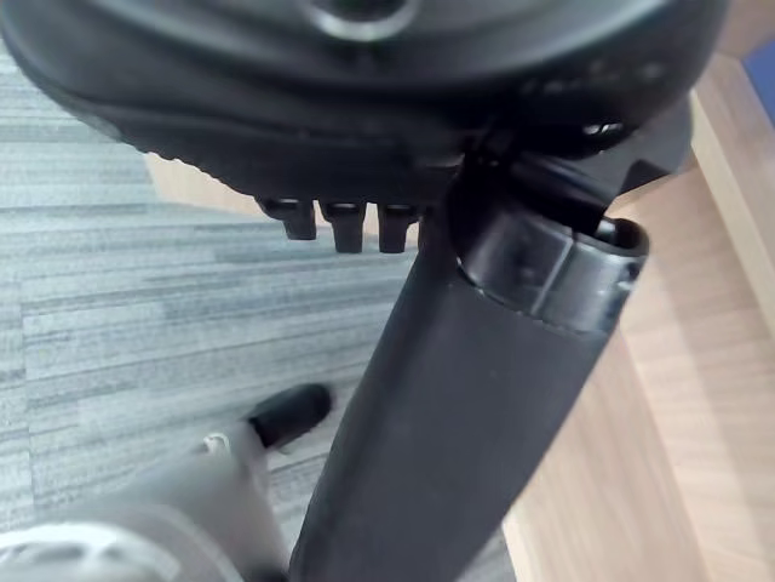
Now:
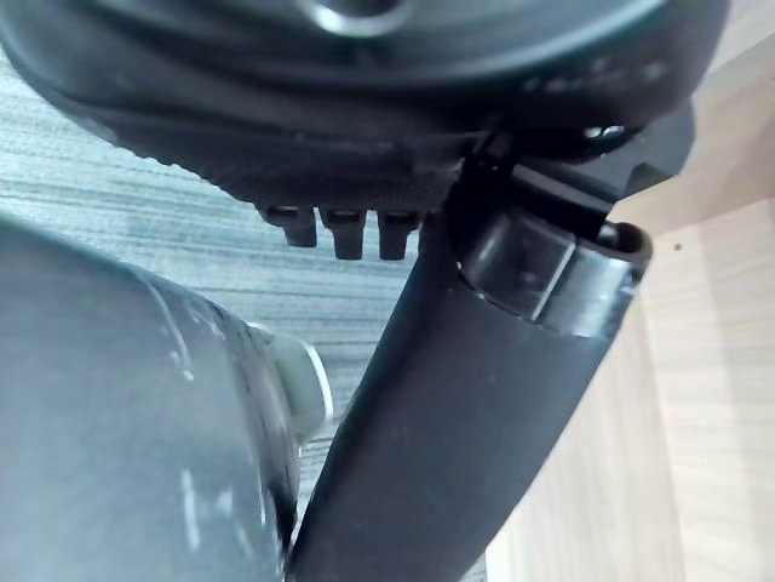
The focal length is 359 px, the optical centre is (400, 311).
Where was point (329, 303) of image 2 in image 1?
[330, 337]
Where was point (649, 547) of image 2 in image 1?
[646, 490]
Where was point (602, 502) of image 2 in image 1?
[593, 458]
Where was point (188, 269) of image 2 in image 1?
[216, 335]
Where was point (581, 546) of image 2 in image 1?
[580, 498]
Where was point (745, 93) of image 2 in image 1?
hidden
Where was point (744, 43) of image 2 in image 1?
hidden
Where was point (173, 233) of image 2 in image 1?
[199, 309]
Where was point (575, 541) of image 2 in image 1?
[574, 494]
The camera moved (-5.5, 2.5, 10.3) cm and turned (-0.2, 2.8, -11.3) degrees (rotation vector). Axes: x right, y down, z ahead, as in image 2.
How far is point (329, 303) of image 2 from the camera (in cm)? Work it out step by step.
Same point in image 1: (330, 337)
Lens distortion: small
Corrected for the turn = (330, 337) rotated by (0.2, -2.8, 11.3) degrees = (308, 320)
Shift in x = 308 - 329 = -21 px
Pixels from centre = 308 - 400 = -92 px
Depth = (focal length × move right - pixels from centre × move ahead) / shift = (359 × (-5.5) - (-92) × 10.3) / (-21) = (-1974.5 - (-947.6)) / (-21) = -1026.9 / (-21) = 48.9 cm
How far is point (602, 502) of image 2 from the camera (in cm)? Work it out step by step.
Same point in image 1: (593, 458)
Lens distortion: small
Corrected for the turn = (593, 458) rotated by (0.2, -2.8, 11.3) degrees = (540, 486)
Shift in x = 540 - 602 = -62 px
Pixels from centre = 540 - 400 = 140 px
Depth = (focal length × move right - pixels from centre × move ahead) / shift = (359 × (-5.5) - 140 × 10.3) / (-62) = (-1974.5 - 1442) / (-62) = -3416.5 / (-62) = 55.1 cm
